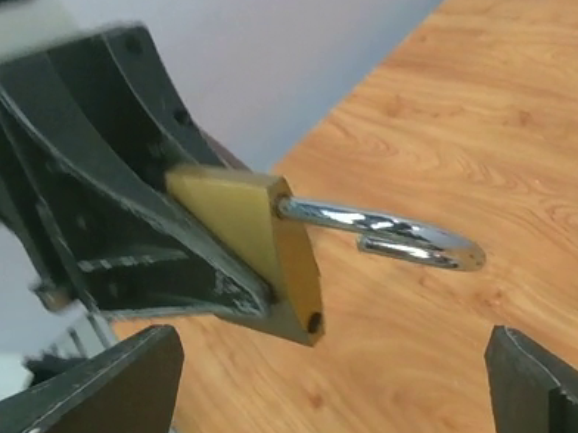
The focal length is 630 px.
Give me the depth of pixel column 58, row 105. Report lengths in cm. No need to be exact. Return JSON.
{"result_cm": 23}
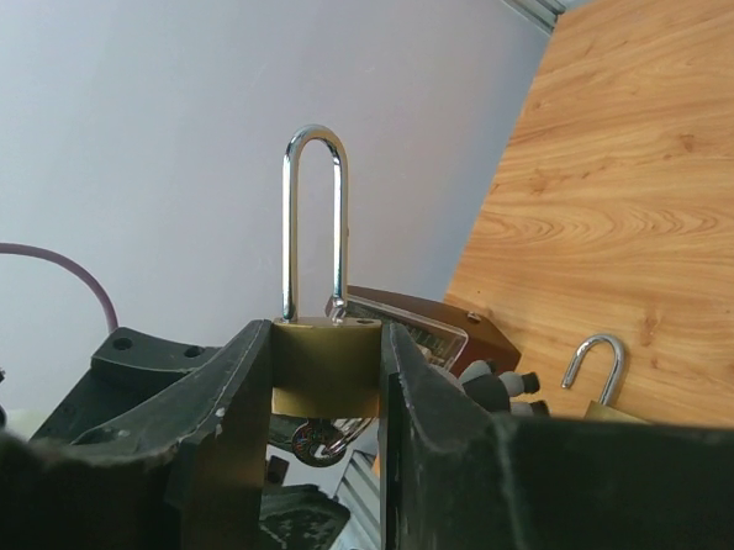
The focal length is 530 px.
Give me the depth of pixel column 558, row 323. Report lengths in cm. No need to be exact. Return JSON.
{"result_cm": 55}
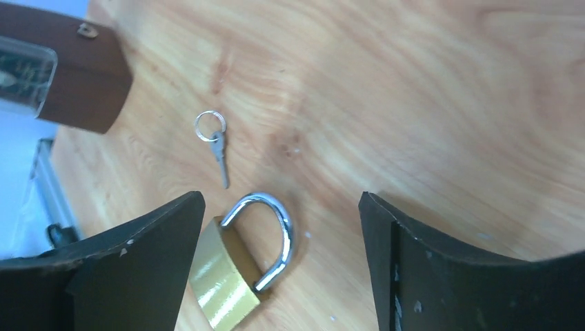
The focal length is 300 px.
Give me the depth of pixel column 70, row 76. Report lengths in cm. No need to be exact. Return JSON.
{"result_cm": 28}
